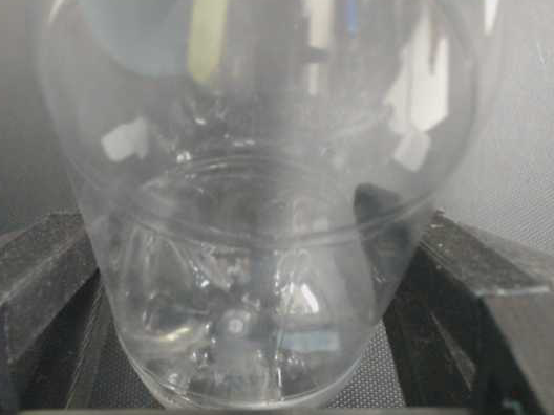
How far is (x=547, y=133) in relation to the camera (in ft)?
0.633

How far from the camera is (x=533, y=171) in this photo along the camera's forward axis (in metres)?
0.187

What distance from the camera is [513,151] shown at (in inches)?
7.50

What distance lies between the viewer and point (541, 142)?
19.2 cm

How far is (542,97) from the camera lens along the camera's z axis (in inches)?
7.83

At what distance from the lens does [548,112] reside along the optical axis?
196 millimetres

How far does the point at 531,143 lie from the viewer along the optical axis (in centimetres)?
19.2
